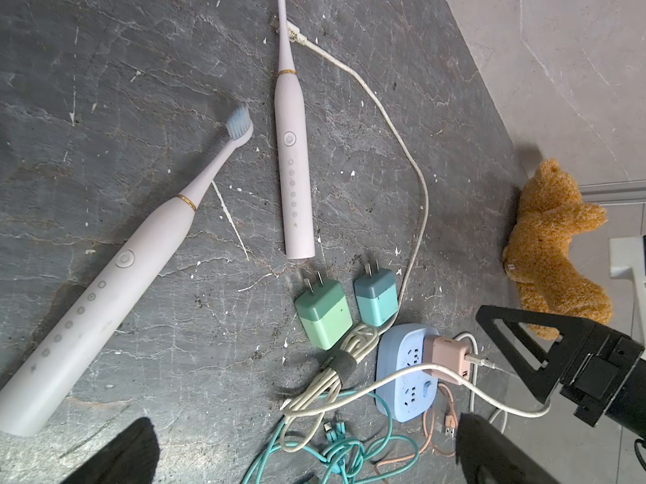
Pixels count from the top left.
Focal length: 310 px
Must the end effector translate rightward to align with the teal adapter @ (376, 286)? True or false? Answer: True.
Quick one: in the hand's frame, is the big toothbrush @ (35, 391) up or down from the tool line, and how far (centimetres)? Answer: The TCP, moving up or down in the tool frame to center on the big toothbrush @ (35, 391), needs to go 2.9 centimetres down.
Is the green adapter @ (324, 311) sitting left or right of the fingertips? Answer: The lateral correction needed for the green adapter @ (324, 311) is to the right.
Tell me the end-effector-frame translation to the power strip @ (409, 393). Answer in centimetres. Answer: Measured from the fingertips in the gripper frame, the power strip @ (409, 393) lies 11.4 centimetres to the right, 19.3 centimetres down and 18.8 centimetres forward.
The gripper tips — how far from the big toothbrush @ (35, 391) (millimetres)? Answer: Measured at the fingertips, my distance to the big toothbrush @ (35, 391) is 140 millimetres.
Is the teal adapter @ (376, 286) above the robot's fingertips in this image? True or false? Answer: True.
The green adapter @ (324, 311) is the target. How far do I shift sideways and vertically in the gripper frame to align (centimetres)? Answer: To center the green adapter @ (324, 311) on the tool axis, the gripper moves 1.3 centimetres to the right and 6.3 centimetres down.
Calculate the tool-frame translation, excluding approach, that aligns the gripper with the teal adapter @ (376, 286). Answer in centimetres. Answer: To center the teal adapter @ (376, 286) on the tool axis, the gripper moves 6.7 centimetres to the right and 6.9 centimetres down.
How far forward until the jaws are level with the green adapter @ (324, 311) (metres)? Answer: The along-axis distance from the fingertips to the green adapter @ (324, 311) works out to 0.154 metres.
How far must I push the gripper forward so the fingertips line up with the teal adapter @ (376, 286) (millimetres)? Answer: The teal adapter @ (376, 286) lies ahead of the gripper tips, along the gripper axis, by 203 millimetres.
